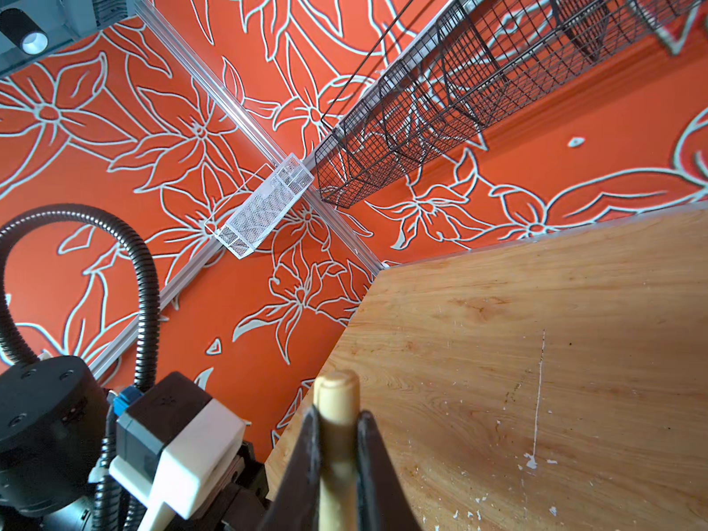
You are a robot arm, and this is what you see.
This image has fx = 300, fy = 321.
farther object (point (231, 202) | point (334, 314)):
point (334, 314)
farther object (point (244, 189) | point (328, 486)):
point (244, 189)
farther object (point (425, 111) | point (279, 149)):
point (279, 149)
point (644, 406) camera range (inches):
13
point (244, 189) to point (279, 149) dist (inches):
6
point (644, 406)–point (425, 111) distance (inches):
19
